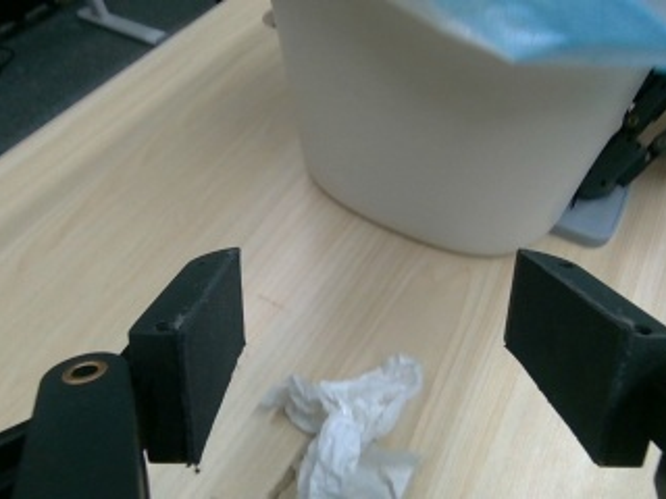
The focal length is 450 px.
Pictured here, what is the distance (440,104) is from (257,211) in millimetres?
158

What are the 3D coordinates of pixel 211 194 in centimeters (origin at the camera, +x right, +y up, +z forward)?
(-8.7, 3.9, 32.4)

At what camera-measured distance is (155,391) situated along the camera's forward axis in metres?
0.070

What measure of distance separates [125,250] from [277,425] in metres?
0.158

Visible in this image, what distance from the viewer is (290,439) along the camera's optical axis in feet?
0.730

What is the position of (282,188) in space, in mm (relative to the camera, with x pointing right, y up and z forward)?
(-36, 44, 322)

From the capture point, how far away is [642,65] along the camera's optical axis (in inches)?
5.27

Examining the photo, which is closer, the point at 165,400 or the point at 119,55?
the point at 165,400

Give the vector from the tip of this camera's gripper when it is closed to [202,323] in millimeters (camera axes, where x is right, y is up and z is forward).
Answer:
(-33, -5, -37)

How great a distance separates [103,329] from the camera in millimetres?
266

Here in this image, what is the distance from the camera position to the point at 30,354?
0.260m

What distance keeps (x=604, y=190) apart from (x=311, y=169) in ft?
0.602

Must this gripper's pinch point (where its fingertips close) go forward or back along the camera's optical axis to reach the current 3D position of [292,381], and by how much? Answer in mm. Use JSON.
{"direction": "forward", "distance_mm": 101}

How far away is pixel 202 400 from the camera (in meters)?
0.075

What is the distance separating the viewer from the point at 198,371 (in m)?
0.074

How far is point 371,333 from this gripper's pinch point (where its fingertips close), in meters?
0.145

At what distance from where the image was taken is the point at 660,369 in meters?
0.068

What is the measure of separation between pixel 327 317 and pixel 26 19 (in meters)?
2.359

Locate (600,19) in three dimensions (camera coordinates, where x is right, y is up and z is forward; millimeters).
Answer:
(73, 63, 122)

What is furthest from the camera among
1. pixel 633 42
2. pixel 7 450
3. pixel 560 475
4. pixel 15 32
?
pixel 15 32

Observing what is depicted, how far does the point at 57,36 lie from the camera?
183.6 cm

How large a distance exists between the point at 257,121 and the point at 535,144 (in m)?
0.236

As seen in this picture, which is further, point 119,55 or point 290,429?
point 119,55

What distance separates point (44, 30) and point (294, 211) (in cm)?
214.9

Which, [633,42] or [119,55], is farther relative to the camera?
[119,55]

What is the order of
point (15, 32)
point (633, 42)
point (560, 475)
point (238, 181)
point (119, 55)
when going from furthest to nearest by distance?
point (15, 32)
point (119, 55)
point (238, 181)
point (560, 475)
point (633, 42)

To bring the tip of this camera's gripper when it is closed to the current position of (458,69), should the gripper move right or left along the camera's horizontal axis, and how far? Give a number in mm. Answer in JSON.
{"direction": "right", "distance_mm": 38}
